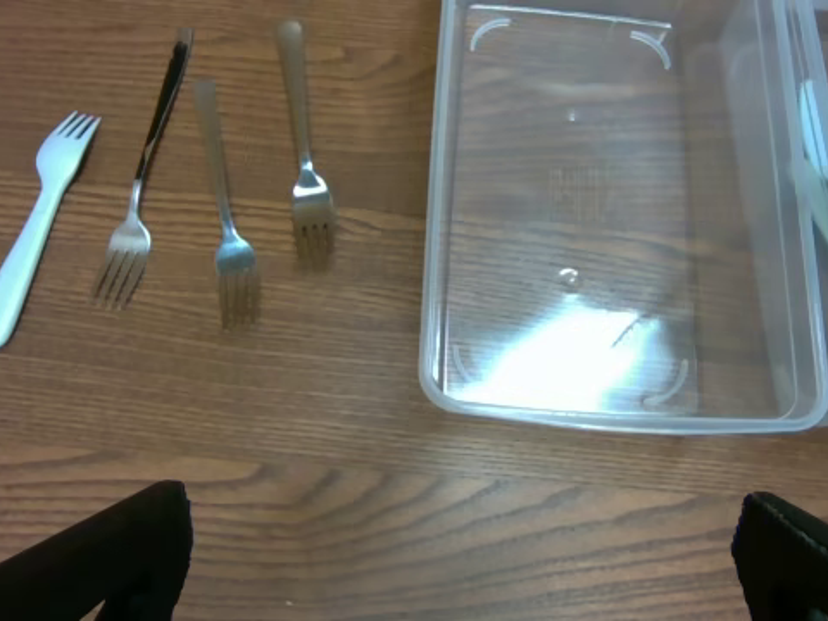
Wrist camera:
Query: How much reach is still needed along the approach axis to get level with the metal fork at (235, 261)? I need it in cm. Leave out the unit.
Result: 25.0
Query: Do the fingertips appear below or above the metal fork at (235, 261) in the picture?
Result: below
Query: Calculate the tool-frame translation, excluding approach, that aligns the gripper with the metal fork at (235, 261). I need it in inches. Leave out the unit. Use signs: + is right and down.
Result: [-5.5, 2.0]
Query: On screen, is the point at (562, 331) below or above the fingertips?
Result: above
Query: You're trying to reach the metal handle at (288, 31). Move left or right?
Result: left
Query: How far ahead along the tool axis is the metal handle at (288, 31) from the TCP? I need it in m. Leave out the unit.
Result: 0.366
